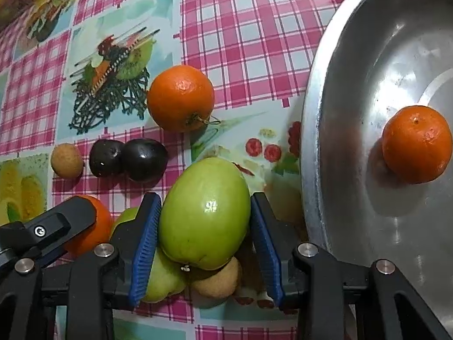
(1) From the camera's view, is it untrue that the small tan fruit @ (66, 159) is not to the right of the green fruit @ (204, 220)?
A) no
B) yes
Solution: A
(2) To reach the small tan fruit @ (66, 159) from the image centre, should the gripper move towards or away from the image's right edge?
A) away from
B) towards
Solution: A
(3) A laser rangefinder at the camera fires one pulse that strikes both the green apple @ (168, 279) and the small tan fruit @ (66, 159). Does the reflection off the green apple @ (168, 279) come back earlier?
A) yes
B) no
Solution: A
